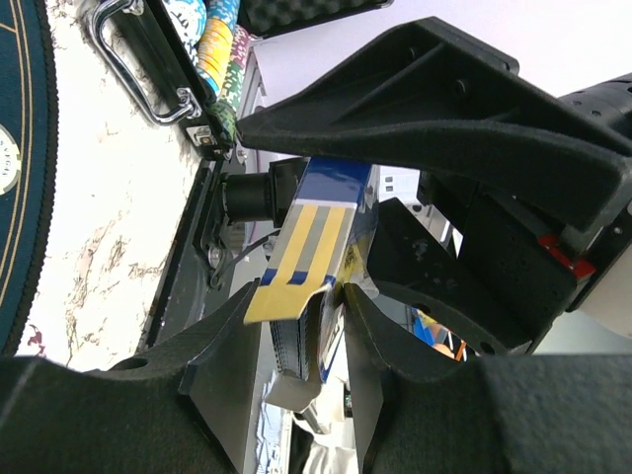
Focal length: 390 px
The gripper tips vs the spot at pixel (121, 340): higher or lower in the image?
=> Higher
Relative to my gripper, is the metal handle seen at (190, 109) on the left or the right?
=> left
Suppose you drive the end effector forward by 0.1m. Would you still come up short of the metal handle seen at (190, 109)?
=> Yes
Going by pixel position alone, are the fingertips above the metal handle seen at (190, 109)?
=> No
